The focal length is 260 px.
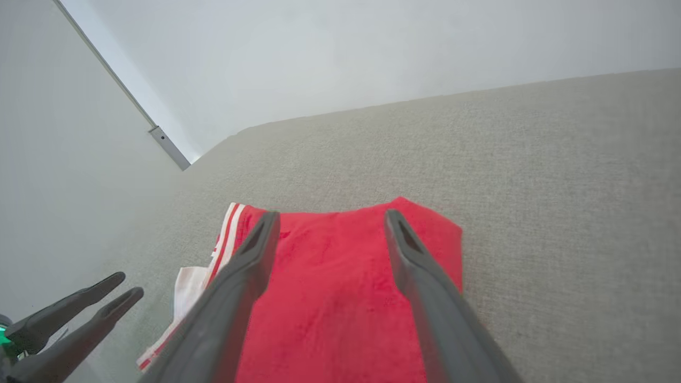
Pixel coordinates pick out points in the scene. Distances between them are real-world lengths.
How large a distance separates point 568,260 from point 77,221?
111.4cm

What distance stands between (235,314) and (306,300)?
4.12 inches

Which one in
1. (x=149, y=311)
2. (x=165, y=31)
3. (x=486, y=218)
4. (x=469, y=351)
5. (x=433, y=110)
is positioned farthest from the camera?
(x=165, y=31)

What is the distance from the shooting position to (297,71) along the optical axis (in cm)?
69.1

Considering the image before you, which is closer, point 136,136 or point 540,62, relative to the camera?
point 540,62

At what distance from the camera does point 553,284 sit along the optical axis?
132 millimetres

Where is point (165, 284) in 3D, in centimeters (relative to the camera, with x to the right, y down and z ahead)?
(-19.1, 10.1, 27.3)

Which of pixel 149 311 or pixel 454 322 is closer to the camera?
pixel 454 322

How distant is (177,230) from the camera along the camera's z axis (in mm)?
348

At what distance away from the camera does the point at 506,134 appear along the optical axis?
0.242 metres

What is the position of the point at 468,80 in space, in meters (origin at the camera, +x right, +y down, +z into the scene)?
(0.249, -0.217, 0.520)

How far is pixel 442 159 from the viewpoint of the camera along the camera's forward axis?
246 mm

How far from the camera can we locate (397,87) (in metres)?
0.595

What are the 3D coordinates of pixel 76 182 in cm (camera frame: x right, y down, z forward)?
(-82.9, -3.1, 78.7)

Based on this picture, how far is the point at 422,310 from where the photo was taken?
7.1 centimetres

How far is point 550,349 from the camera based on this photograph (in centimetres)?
11.4

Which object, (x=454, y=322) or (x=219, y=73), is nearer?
(x=454, y=322)

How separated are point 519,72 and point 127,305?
638 mm

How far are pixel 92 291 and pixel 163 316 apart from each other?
63 millimetres

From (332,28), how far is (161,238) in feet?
1.743

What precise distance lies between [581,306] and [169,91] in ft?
4.045

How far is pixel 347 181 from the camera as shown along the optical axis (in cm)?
27.6

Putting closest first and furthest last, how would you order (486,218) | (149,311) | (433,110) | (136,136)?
1. (486,218)
2. (149,311)
3. (433,110)
4. (136,136)
